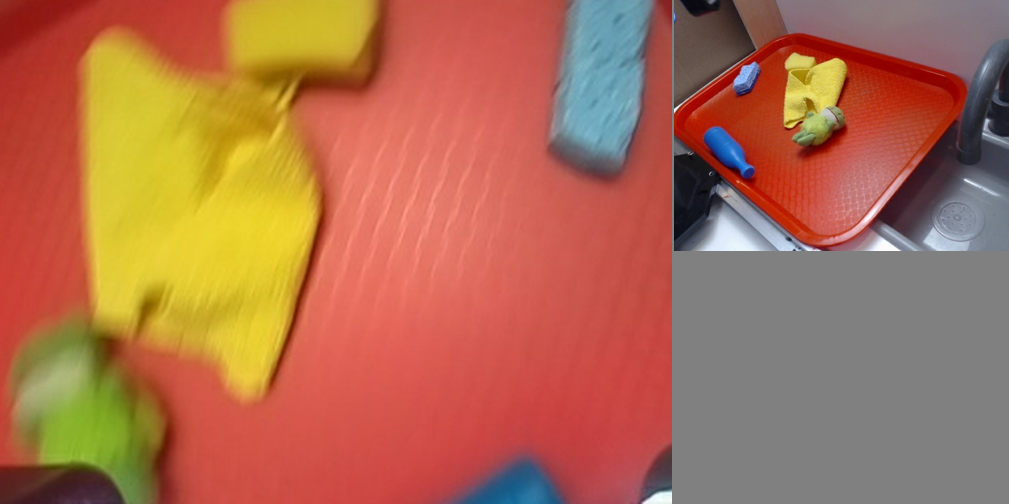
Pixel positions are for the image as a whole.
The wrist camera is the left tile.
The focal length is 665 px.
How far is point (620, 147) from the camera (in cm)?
22.1
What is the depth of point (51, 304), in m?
0.26
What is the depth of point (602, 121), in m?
0.22
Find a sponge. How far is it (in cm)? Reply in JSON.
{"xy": [602, 65], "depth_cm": 21.9}
